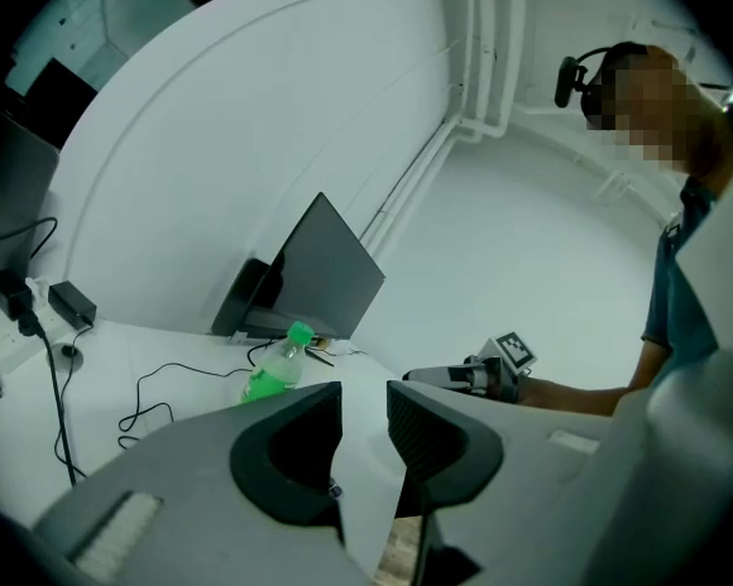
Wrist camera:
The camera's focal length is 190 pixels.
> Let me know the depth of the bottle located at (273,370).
Approx. 0.209 m.
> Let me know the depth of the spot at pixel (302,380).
Approx. 0.542 m.
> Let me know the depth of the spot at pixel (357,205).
Approx. 0.873 m.
